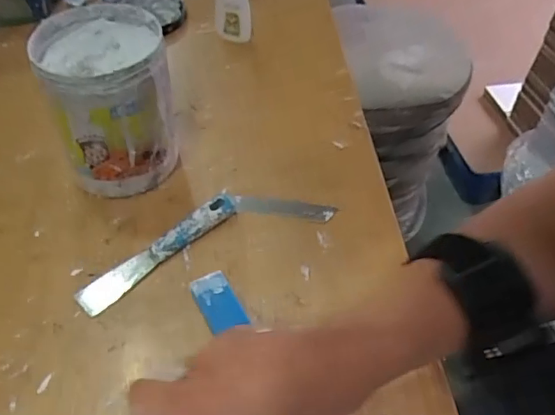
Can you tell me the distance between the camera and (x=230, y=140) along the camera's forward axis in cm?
48.5

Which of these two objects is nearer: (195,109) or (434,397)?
(434,397)

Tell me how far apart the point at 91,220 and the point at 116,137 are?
0.257 ft

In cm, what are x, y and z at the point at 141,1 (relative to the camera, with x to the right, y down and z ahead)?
(-16.9, -25.4, 64.0)

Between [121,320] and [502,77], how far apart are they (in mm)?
1663

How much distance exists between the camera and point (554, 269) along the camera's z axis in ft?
0.89

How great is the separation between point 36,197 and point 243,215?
0.18m

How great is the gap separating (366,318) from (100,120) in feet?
0.75

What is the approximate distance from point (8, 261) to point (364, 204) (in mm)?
281

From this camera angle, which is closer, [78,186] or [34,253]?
[34,253]

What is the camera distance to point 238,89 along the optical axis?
1.758ft

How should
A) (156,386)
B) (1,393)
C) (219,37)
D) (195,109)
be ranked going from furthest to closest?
1. (219,37)
2. (195,109)
3. (1,393)
4. (156,386)

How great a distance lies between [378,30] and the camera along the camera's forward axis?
1.07 metres

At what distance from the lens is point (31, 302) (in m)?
0.36

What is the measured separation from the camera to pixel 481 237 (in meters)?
0.28

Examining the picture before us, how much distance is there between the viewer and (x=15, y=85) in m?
0.51

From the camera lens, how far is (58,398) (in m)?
0.31

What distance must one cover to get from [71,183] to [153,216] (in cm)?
8.2

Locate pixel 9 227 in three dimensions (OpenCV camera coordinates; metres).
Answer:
(-0.218, 0.016, 0.403)

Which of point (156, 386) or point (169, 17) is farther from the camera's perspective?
point (169, 17)

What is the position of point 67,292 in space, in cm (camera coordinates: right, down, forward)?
(-15.3, 6.2, 36.4)

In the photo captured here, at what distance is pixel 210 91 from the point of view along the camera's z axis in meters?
0.53

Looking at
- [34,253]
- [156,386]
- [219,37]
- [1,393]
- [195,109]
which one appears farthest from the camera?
[219,37]
